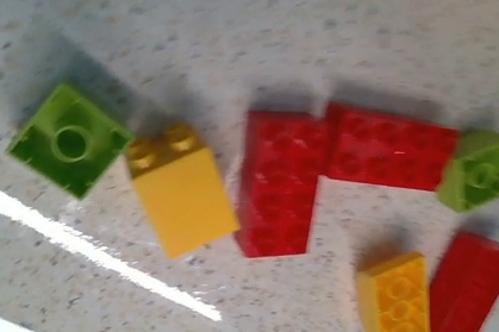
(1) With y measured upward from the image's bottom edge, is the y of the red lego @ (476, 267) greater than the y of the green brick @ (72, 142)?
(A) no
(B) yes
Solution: (A) no
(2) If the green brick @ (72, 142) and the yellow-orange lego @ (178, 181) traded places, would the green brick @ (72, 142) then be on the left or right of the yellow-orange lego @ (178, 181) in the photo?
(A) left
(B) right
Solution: (B) right
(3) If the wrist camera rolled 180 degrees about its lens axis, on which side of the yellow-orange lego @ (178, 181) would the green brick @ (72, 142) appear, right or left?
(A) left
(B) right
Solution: (B) right
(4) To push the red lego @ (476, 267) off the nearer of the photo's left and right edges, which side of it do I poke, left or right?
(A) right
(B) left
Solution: (B) left
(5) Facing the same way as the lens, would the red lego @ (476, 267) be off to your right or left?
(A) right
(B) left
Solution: (A) right
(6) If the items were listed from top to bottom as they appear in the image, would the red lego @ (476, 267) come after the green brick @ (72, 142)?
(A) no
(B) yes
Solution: (B) yes
